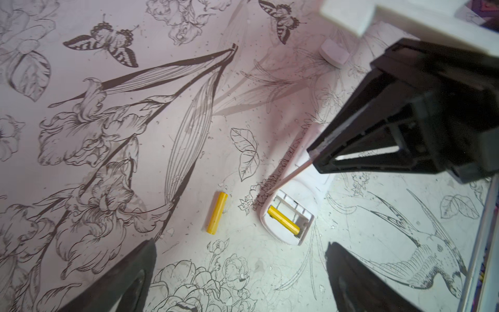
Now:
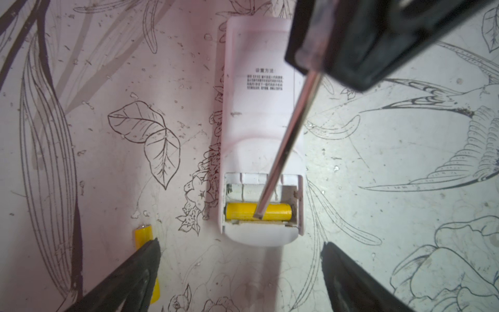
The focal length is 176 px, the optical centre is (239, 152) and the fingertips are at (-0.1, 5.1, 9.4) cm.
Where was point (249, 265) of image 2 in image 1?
[265, 249]
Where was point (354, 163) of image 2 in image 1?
[343, 231]
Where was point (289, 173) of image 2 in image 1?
[308, 211]
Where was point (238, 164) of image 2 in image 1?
[287, 189]
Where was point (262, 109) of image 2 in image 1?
[310, 172]
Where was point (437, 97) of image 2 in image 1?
[402, 224]
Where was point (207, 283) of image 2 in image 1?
[239, 244]
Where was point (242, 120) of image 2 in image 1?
[298, 171]
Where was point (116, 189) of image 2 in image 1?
[217, 166]
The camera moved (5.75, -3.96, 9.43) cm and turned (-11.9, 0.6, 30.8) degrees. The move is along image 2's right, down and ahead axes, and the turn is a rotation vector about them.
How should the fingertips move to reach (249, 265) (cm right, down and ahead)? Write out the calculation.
Match in image 1: (265, 249)
Lens distortion: small
Without the rotation = (265, 249) rotated by (11.9, -0.6, -30.8) degrees = (295, 183)
Parallax in y = 183 - 265 = -82 px
Pixels from centre = 183 - 152 = 31 px
Depth = (focal length * move down - pixels from centre * move ahead) / parallax = (176 * (-3.96) - 31 * 9.43) / (-82) = (-696.96 - 292.33) / (-82) = -989.29 / (-82) = 12.1 cm
Right of the camera ~ 0.7 cm
Down from the camera ~ 7.3 cm
From the fingertips = (right, down, depth) - fingertips = (0.7, 7.3, 12.1) - (-0.1, 5.1, 9.4) = (0.8, 2.2, 2.7) cm
Between the fingers? no
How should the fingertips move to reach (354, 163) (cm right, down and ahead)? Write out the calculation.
Match in image 1: (343, 231)
Lens distortion: small, but non-square pixels can throw off triangulation
Depth by eye ~ 13.2 cm
Right of the camera = (x - centre x) * depth / focal length = (354 - 239) * 13.2 / 176 = 8.6 cm
Down from the camera = (y - centre y) * depth / focal length = (163 - 152) * 13.2 / 176 = 0.8 cm
From the fingertips = (right, down, depth) - fingertips = (8.6, 0.8, 13.2) - (-0.1, 5.1, 9.4) = (8.7, -4.3, 3.8) cm
Between the fingers? no
